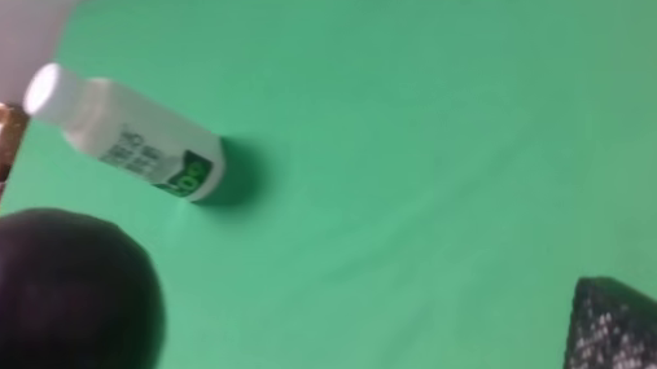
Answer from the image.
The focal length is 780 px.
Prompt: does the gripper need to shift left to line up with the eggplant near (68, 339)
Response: Yep

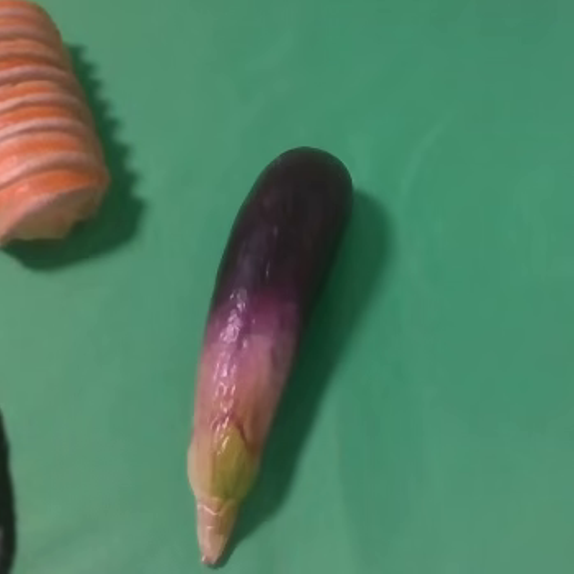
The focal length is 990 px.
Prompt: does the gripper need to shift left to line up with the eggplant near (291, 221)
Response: Yep

